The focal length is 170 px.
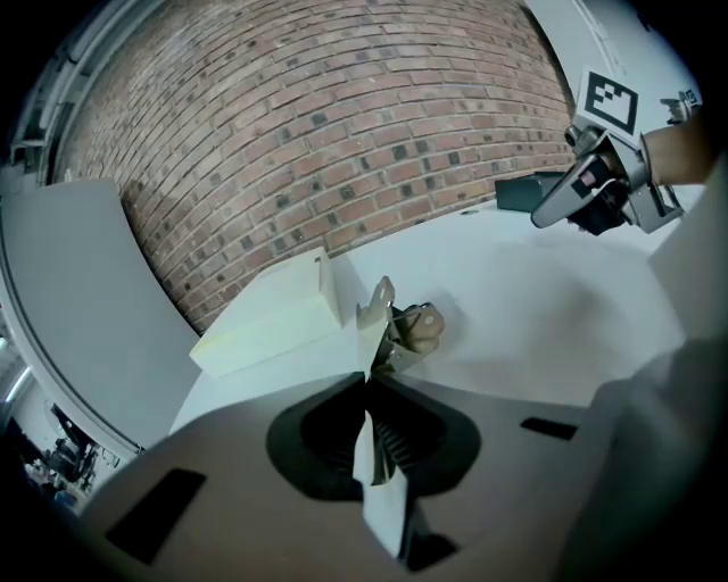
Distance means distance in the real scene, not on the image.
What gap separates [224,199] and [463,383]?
703 mm

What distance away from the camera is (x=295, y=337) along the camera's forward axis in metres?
0.215

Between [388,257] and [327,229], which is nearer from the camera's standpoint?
[388,257]

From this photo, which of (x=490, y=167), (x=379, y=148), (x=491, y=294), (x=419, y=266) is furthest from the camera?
(x=490, y=167)

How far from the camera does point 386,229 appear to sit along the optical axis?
54.0 centimetres

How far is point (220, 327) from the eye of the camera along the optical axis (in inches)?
8.71

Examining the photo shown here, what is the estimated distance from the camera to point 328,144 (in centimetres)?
40.0

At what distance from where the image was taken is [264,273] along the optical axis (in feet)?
1.416

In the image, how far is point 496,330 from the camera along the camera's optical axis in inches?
5.44

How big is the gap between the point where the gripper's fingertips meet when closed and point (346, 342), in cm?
9.8

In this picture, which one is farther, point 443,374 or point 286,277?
point 286,277

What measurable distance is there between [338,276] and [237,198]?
423 mm

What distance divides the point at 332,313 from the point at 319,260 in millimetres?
152

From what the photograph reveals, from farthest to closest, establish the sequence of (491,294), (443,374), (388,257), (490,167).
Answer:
(490,167)
(388,257)
(491,294)
(443,374)

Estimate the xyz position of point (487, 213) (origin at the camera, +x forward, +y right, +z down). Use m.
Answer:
(0.400, 0.348, -0.220)

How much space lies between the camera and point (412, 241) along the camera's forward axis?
413 millimetres

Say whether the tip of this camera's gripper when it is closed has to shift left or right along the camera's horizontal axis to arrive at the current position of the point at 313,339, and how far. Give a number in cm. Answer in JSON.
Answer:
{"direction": "left", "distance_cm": 7.6}

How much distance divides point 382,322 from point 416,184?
53.5cm

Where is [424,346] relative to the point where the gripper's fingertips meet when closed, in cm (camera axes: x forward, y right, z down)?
(1.4, 3.8, -1.1)

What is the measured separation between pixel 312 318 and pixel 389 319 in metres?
0.127

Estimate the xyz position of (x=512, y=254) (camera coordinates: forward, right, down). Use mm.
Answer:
(219, 234, -58)

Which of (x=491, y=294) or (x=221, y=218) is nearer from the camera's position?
(x=491, y=294)

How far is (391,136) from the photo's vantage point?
0.406m

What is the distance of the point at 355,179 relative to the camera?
45.8 centimetres

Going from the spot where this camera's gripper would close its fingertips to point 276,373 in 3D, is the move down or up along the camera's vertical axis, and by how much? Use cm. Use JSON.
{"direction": "down", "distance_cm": 5.3}

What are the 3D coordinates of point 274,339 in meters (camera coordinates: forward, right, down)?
(0.210, -0.119, 0.065)

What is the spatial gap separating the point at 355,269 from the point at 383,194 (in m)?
0.280
